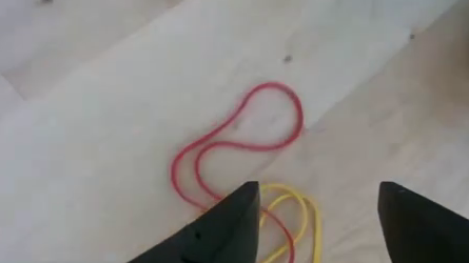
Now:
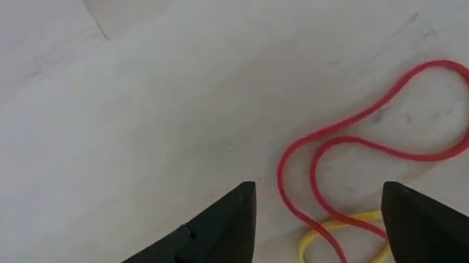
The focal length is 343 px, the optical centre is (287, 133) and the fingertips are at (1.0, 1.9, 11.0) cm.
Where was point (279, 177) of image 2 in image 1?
[173, 177]
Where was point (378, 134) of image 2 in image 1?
[238, 137]
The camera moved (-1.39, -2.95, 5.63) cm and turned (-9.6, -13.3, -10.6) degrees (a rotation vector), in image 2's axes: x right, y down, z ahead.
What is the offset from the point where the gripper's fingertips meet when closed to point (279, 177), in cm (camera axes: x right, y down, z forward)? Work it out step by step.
Match in image 1: (173, 177)
Lens distortion: small
Without the rotation = (173, 177) rotated by (9.6, 13.3, 10.6) degrees = (256, 105)
Shift in y = 105 - 177 = -72 px
Pixels from centre = 105 - 133 = -28 px
Depth = (focal length * move down - pixels from centre * move ahead) / shift = (343 * (-2.95) - (-28) * 5.63) / (-72) = (-1011.85 - (-157.64)) / (-72) = -854.21 / (-72) = 11.9 cm
Right of the camera = (x - centre x) * depth / focal length = (279 - 287) * 11.9 / 343 = -0.3 cm
Down from the camera = (y - centre y) * depth / focal length = (177 - 133) * 11.9 / 343 = 1.5 cm
Offset = (right, down, depth) - fingertips = (-0.3, 1.5, 11.9) - (1.0, 1.9, 11.0) = (-1.3, -0.4, 0.9) cm
Between the fingers? maybe
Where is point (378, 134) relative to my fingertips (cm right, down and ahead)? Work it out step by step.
Match in image 1: (238, 137)
Lens distortion: small
Without the rotation = (238, 137) rotated by (9.6, 13.3, 10.6) degrees = (323, 78)
Shift in y = 78 - 134 = -56 px
Pixels from centre = 78 - 133 = -55 px
Depth = (focal length * move down - pixels from centre * move ahead) / shift = (343 * (-2.95) - (-55) * 5.63) / (-56) = (-1011.85 - (-309.65)) / (-56) = -702.2 / (-56) = 12.5 cm
Right of the camera = (x - centre x) * depth / focal length = (378 - 287) * 12.5 / 343 = 3.3 cm
Down from the camera = (y - centre y) * depth / focal length = (134 - 133) * 12.5 / 343 = 0.0 cm
Offset = (right, down, depth) - fingertips = (3.3, 0.0, 12.5) - (1.0, 1.9, 11.0) = (2.3, -1.9, 1.5) cm
Between the fingers? no
